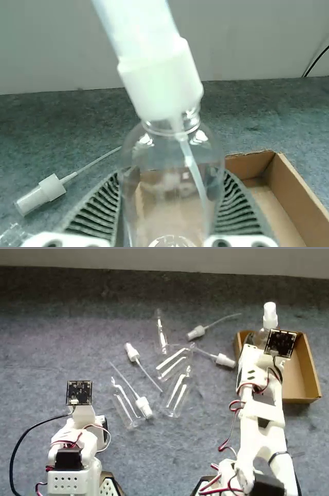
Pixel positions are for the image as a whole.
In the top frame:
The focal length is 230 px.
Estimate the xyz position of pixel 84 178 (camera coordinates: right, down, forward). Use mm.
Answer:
(-97, 61, 261)

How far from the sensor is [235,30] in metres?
0.380

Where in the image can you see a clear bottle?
(165,170)

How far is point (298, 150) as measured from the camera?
31.1cm

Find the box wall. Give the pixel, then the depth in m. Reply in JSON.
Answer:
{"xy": [288, 179], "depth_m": 0.233}

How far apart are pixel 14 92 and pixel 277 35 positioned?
450 mm

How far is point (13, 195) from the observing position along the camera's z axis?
24.0 cm

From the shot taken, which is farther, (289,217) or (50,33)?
(50,33)

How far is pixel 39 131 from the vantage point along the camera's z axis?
1.032 feet

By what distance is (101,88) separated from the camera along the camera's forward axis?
40.2 cm

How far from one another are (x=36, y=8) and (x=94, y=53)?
92mm

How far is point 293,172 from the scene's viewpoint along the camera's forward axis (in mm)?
228

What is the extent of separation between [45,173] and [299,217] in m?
0.269

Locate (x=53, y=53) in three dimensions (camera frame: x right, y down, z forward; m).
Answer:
(-0.175, -0.105, 0.349)

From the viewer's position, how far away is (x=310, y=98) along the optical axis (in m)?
0.412

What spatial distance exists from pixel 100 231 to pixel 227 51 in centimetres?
38.2

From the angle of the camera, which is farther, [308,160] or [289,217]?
[308,160]

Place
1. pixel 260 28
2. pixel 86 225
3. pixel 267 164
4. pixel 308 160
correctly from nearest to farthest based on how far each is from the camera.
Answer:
pixel 86 225 < pixel 267 164 < pixel 308 160 < pixel 260 28

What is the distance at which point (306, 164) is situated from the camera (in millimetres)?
293
